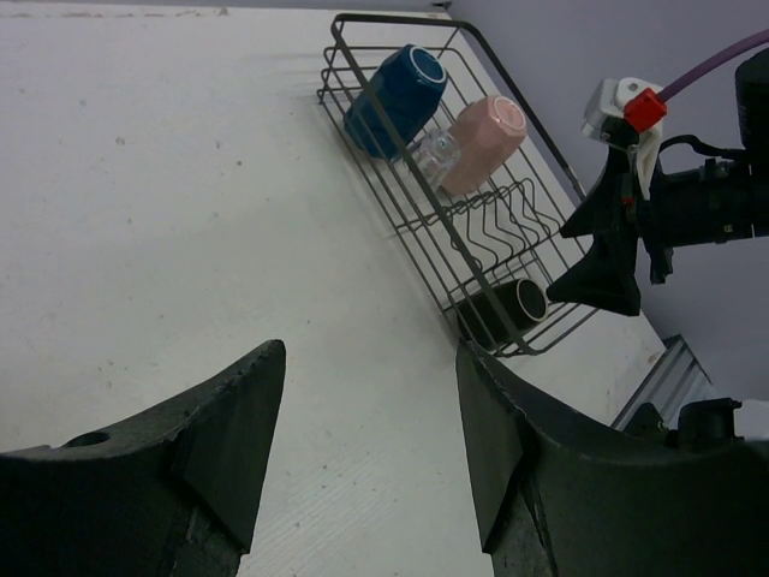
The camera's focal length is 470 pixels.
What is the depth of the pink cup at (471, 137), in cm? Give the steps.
Actual span ~ 7.3 cm
Edges: (455, 121), (499, 165)
Apparent span = sqrt((499 - 455)**2 + (165 - 121)**2) = 62 px
Depth = focal length * actual span / apparent span = 470 * 7.3 / 62 = 55.3 cm
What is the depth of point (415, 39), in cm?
74.4
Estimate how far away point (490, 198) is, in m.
0.682
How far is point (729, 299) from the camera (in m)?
0.736
